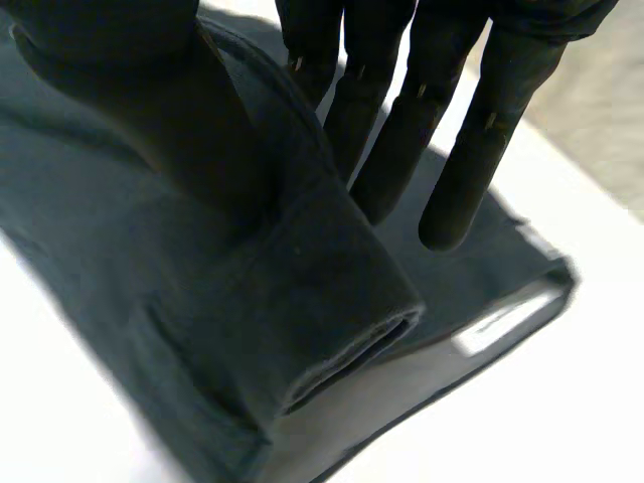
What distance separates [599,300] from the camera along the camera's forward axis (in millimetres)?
429

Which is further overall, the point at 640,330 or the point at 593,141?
the point at 593,141

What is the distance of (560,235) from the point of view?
1.559ft

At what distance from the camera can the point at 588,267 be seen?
0.45m

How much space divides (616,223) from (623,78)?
0.660 ft

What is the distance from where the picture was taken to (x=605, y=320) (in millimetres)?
416

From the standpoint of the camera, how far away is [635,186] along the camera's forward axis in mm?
556

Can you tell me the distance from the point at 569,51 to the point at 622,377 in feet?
1.54

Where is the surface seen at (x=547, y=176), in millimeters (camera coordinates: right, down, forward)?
(325, -87, 558)

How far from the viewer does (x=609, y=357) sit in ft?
1.28

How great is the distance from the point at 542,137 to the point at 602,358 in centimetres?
38.5

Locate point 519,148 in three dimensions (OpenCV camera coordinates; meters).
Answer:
(0.302, -0.135, 0.591)

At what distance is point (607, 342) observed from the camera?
1.313ft

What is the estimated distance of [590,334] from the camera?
40.1 cm

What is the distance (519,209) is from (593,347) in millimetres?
180
